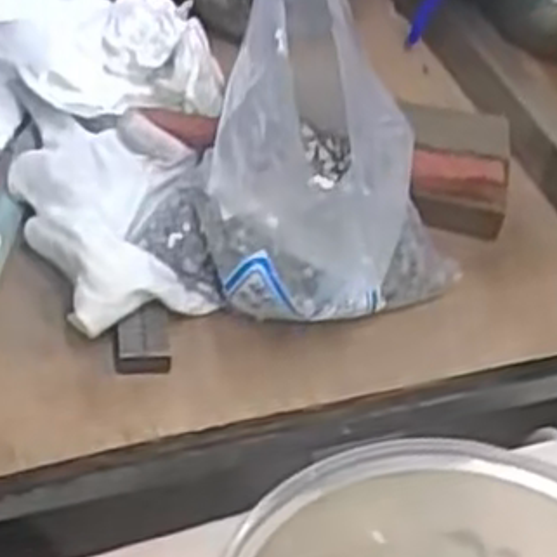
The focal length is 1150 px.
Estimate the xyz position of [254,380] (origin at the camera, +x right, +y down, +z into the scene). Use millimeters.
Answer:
(-9, 36, 409)

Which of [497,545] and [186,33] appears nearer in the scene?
[497,545]

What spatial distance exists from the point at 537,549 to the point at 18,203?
22.8cm

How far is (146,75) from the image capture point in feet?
1.53

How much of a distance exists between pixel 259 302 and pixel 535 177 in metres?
0.16

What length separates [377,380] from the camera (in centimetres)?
40.8

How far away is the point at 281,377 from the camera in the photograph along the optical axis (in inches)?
16.10

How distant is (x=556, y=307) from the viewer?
0.44 m

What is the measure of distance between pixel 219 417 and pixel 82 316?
2.31 inches

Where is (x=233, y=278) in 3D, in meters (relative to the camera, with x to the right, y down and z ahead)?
(-0.016, 0.000, 0.403)

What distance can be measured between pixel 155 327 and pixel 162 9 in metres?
0.14

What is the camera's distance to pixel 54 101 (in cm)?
45.9

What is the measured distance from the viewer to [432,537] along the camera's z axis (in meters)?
0.42

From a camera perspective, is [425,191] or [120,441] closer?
[120,441]

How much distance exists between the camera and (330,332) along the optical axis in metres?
0.43

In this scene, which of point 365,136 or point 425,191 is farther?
point 425,191

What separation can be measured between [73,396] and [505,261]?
0.597 feet

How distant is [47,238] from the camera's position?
410mm

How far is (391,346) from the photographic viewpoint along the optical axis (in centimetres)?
41.9

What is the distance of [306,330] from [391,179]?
64 millimetres

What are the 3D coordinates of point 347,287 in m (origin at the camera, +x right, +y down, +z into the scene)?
(0.023, 0.003, 0.387)
